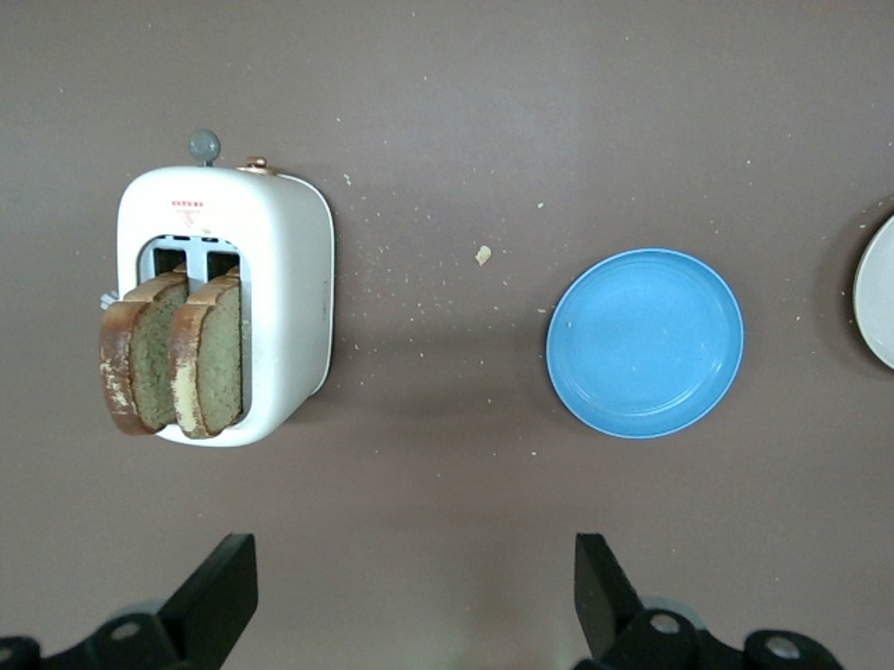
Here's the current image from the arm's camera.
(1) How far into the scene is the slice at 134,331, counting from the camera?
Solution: It's 35 centimeters away.
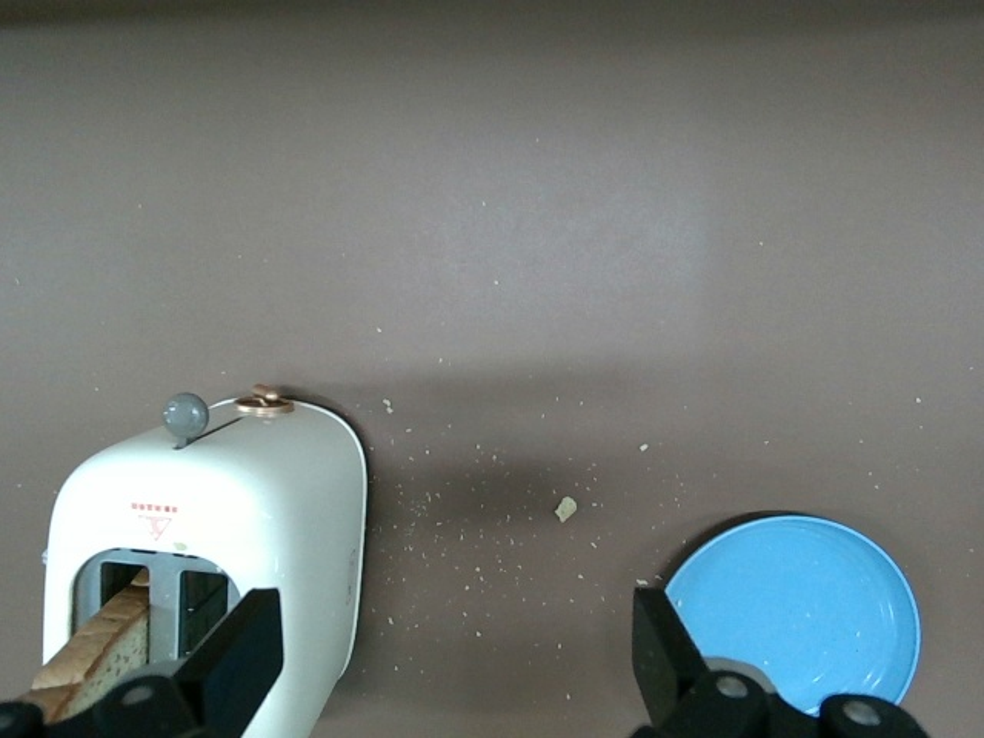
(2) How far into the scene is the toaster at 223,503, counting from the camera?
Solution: It's 30 centimeters away.
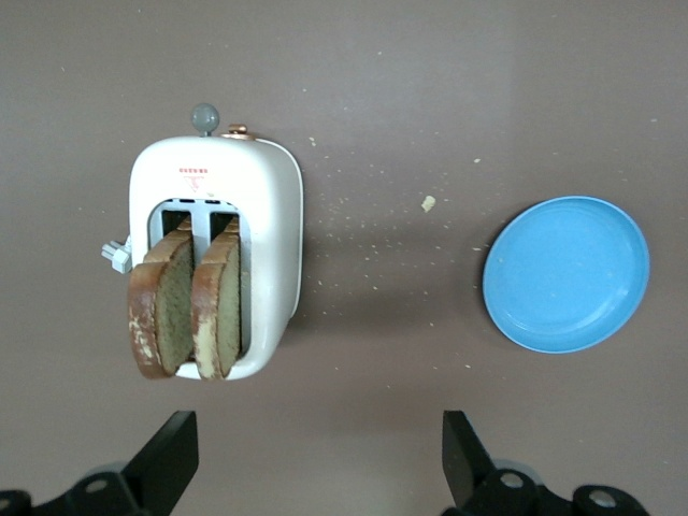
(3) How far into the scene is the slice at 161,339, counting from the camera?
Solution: It's 31 centimeters away.
